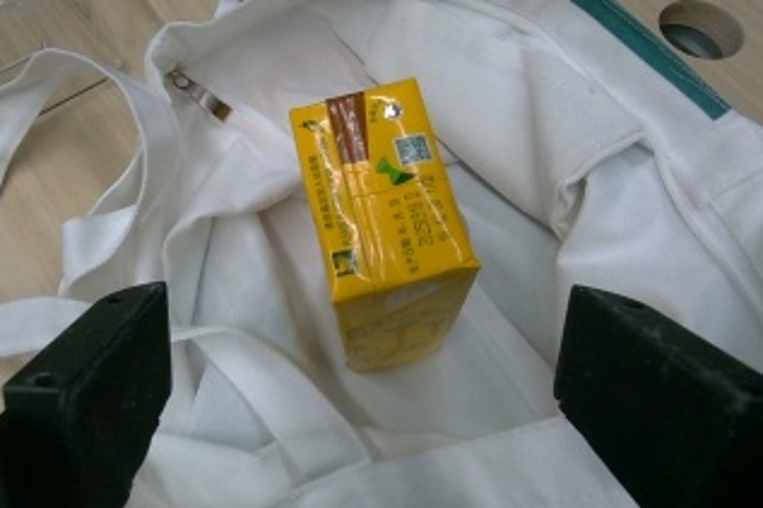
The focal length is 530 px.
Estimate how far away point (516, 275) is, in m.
0.249
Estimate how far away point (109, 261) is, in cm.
20.3
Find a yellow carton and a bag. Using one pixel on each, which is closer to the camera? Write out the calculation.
Yellow carton: pixel (400, 261), depth ≈ 13.8 cm
Bag: pixel (629, 191), depth ≈ 21.2 cm
Comparison: 13.8 < 21.2
Answer: yellow carton
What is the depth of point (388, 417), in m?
0.224
